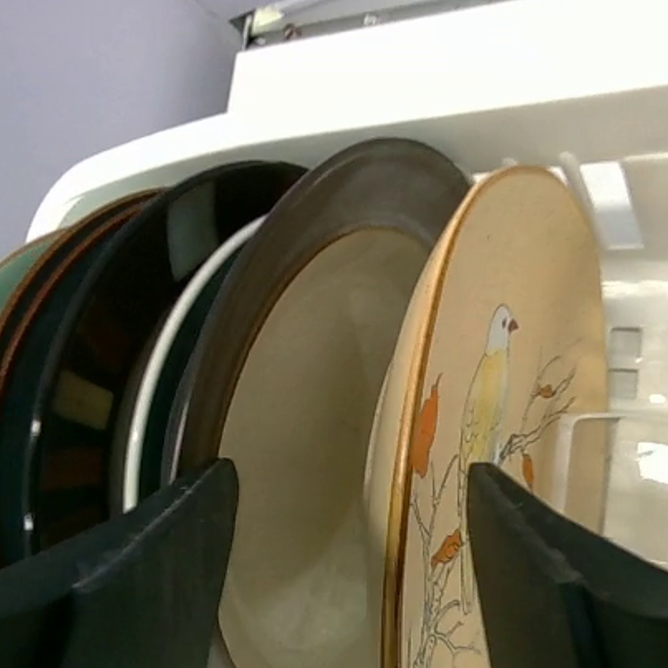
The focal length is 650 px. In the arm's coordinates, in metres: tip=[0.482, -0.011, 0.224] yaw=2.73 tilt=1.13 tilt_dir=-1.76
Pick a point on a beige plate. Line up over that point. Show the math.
Beige plate: at (299, 423)
Spot straight below the gripper: (532, 503)
Error right in the image ≈ -0.022 m
Error up in the image ≈ 0.015 m
Image right, in the arm's axes = (cos(yaw), sin(yaw)) = (cos(2.73), sin(2.73)) = (-0.916, 0.400)
Image up, in the arm's axes = (-sin(yaw), cos(yaw)) = (-0.400, -0.916)
Move = error right · image right + error up · image up = -0.022 · (-0.916, 0.400) + 0.015 · (-0.400, -0.916) = (0.014, -0.023) m
Goal = tip + move = (0.482, -0.011) + (0.014, -0.023) = (0.496, -0.034) m
Length of the move = √(0.014² + (-0.023)²) = 0.027 m
Lined up before the move (within 0.02 m)? 0.027 ≥ 0.02, so no
